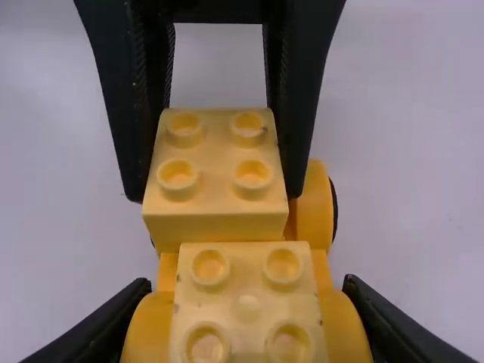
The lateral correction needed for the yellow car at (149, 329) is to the left.
